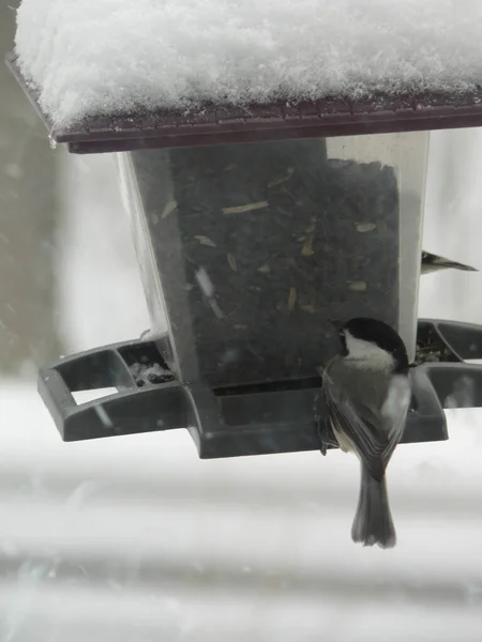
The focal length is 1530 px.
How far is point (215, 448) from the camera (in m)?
0.786
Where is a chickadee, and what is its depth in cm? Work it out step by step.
Position in the image: (370, 416)
Endpoints: (365, 318), (372, 545)
Size in the image = sqrt((372 - 365)^2 + (545 - 318)^2) = 227 px
True size: about 12.5 cm
Distance = focal length * true size / size in the image = 1530 * 12.5 / 227 = 84.3 cm
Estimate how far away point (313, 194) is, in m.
0.812
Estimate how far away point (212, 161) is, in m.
0.795
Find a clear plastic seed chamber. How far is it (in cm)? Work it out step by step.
Position in the image: (274, 247)
Endpoints: (144, 281), (422, 211)
Size in the image = sqrt((422 - 144)^2 + (281 - 211)^2) = 287 px
True size: about 15.5 cm
Distance = focal length * true size / size in the image = 1530 * 15.5 / 287 = 82.6 cm
